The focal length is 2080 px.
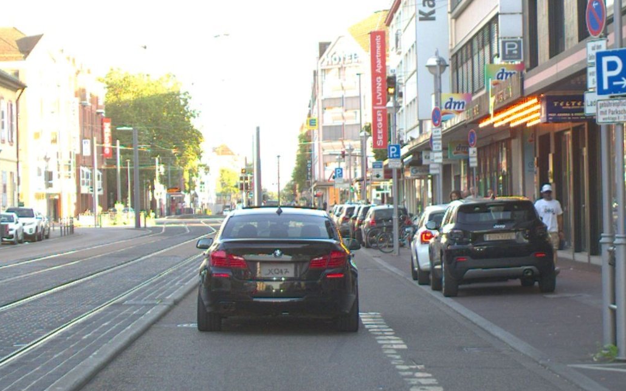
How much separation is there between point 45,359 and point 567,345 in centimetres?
551

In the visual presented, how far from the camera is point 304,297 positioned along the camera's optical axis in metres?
23.1

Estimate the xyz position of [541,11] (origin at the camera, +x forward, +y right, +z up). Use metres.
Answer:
(56.19, 6.17, 4.92)

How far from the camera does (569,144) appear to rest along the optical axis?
54.1m

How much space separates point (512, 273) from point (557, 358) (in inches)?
514

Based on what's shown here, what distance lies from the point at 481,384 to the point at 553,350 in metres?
3.45

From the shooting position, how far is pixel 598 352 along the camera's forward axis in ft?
66.8

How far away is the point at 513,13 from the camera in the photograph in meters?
64.5

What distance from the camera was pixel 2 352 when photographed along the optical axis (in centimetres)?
2013

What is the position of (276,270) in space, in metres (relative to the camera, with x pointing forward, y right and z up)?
(23.09, -0.40, -0.82)

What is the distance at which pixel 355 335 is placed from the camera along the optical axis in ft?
77.2

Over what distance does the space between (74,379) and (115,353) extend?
291 centimetres

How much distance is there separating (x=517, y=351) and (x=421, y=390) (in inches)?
187

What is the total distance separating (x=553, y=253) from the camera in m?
32.0

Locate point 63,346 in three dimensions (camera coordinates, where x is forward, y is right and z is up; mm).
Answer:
(21002, -2517, -1521)

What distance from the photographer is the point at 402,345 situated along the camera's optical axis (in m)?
21.9

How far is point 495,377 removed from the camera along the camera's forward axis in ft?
58.3
